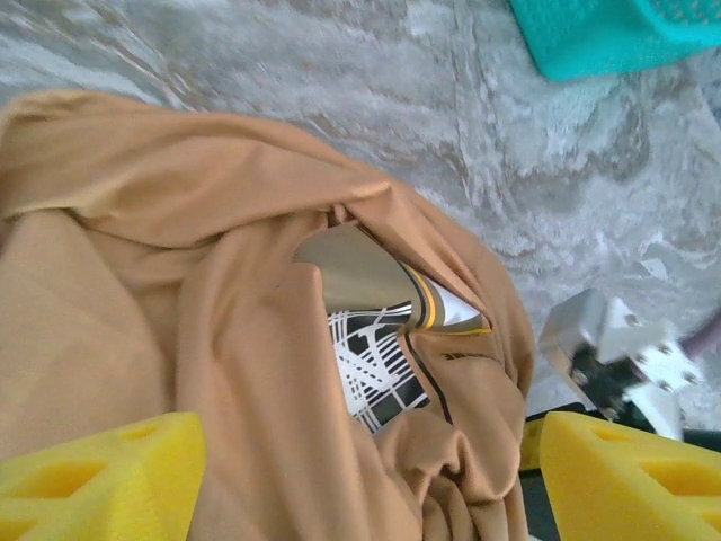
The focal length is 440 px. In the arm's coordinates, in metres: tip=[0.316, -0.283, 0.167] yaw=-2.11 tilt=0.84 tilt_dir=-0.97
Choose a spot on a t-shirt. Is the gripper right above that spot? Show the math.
T-shirt: pixel (169, 282)
Where the gripper would land: (277, 423)
Gap right in the image ≈ -0.045 m
Gap up in the image ≈ 0.063 m
Image right, in the arm's axes = (cos(yaw), sin(yaw)) = (cos(-2.11), sin(-2.11)) = (-0.513, -0.858)
Image up, in the arm's axes = (-sin(yaw), cos(yaw)) = (0.858, -0.513)
Move = gap right × image right + gap up × image up = -0.045 × (-0.513, -0.858) + 0.063 × (0.858, -0.513) = (0.077, 0.006) m
New position = tip + move = (0.316, -0.283) + (0.077, 0.006) = (0.393, -0.277) m
Distance to move = √(0.077² + 0.006²) = 0.077 m
Lined up (within 0.02 m)? 0.077 ≥ 0.02, so no
